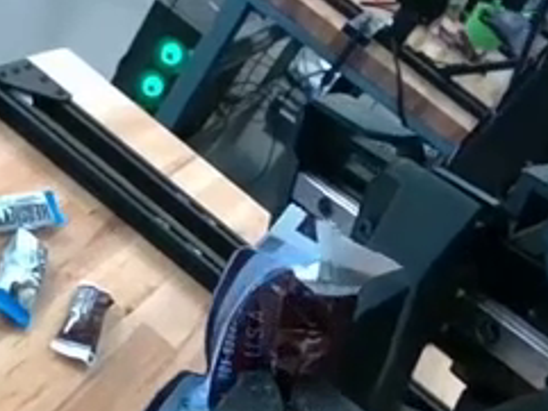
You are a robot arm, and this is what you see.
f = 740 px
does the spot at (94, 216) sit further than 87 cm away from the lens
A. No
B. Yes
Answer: A
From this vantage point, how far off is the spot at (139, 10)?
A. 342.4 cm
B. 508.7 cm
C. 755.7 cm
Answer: A
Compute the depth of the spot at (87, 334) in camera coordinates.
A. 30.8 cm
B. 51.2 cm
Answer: B
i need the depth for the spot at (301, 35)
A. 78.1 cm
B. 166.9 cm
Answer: B
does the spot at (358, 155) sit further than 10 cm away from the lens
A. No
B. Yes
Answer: B
